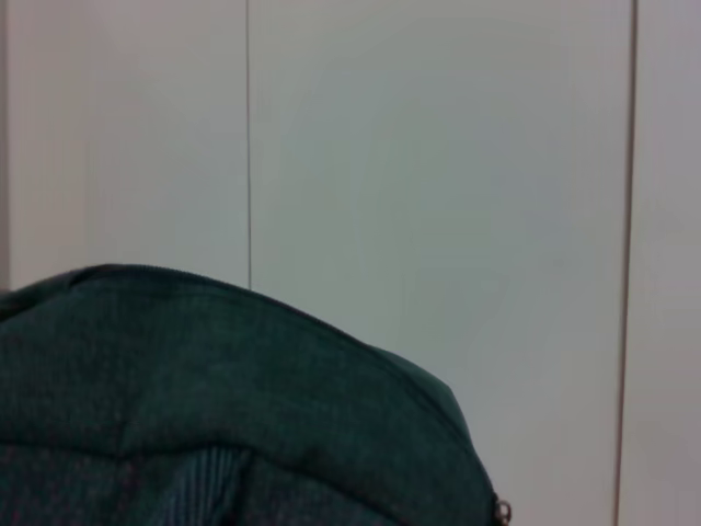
The white panelled wall near (439, 164) to point (544, 436), how far, in cm?
19.0 centimetres
How much distance separates the camera from the white panelled wall near (439, 164), in cm?
45.3 centimetres
Estimate the true distance between point (390, 160) and point (525, 377). (in cm)
18.0 centimetres
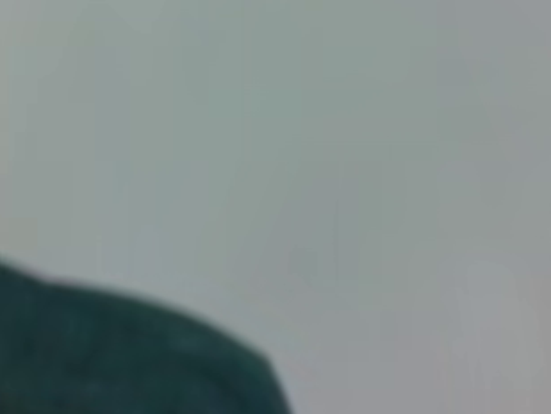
Point (400, 161) to point (109, 156), how far, in cm?
16.9 centimetres
How much distance separates the camera from point (503, 43), in cm?
40.2 centimetres
Estimate the true distance between point (346, 356) and point (145, 225). (in cm)
12.5 centimetres
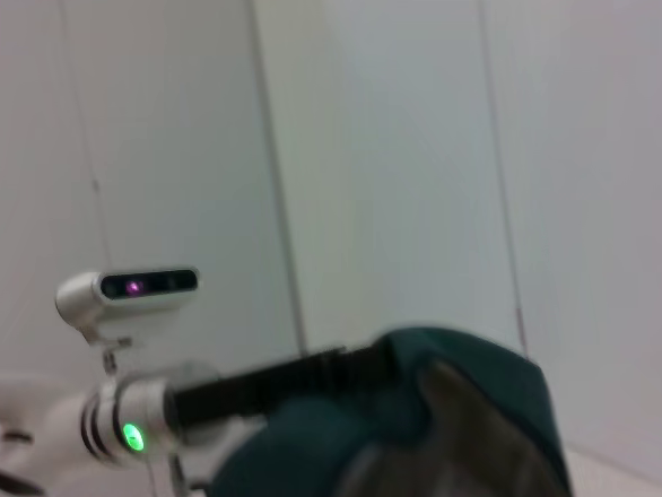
Point (237, 233) to point (172, 169), how far, in cm?
17.2 centimetres
How much distance separates the camera from point (190, 105), in cm?
128.8 centimetres
Estimate the true distance between point (234, 87) and point (602, 198). (in cm)
87.1 centimetres
